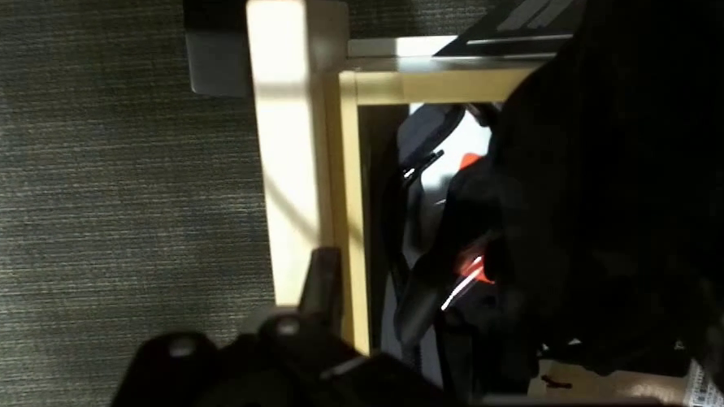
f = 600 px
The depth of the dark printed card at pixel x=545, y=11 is 28.3 centimeters.
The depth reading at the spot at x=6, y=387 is 106.5 centimeters.
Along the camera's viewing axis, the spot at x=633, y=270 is 22.3 centimeters out.
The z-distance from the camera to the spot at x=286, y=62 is 19.5 centimeters.
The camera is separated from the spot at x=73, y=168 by 93.6 centimeters.
